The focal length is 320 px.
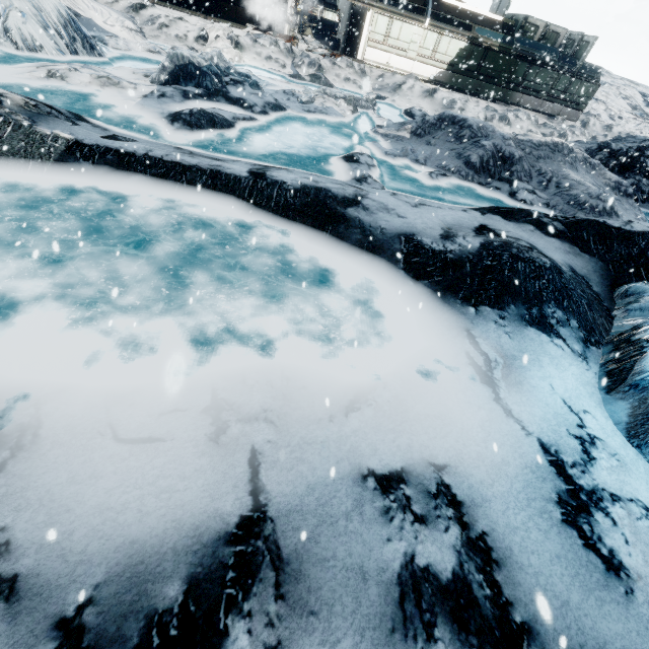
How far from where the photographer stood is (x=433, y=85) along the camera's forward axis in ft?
80.2

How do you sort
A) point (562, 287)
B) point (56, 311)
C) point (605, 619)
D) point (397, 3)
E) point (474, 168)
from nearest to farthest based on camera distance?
point (605, 619) < point (56, 311) < point (562, 287) < point (474, 168) < point (397, 3)

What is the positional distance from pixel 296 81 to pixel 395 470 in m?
21.4

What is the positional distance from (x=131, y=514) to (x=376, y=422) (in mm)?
2602

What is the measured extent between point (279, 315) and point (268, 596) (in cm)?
347

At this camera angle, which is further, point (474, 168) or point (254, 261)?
point (474, 168)

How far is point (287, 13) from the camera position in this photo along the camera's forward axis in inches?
844

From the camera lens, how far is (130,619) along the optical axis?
2240 millimetres

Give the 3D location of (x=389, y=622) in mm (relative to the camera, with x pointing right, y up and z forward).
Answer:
(491, -2236, 2438)

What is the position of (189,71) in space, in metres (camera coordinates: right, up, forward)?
(-4.83, 9.03, 11.59)

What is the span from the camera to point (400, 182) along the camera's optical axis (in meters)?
10.9

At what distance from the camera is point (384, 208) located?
768 centimetres

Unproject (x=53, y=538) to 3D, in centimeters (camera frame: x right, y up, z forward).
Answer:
(-210, -166, 251)

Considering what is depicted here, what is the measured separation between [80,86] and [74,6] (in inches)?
410

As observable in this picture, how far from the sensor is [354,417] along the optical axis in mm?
3926

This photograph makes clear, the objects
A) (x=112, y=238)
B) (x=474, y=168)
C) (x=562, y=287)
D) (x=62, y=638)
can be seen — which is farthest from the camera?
(x=474, y=168)

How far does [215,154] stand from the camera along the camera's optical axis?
8.58 meters

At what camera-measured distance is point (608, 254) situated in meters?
8.02

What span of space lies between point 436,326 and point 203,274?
4065mm

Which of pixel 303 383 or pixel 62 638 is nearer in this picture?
pixel 62 638

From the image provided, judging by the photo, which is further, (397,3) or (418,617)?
(397,3)

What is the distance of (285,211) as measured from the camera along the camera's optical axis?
271 inches

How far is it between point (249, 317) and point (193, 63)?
11897mm
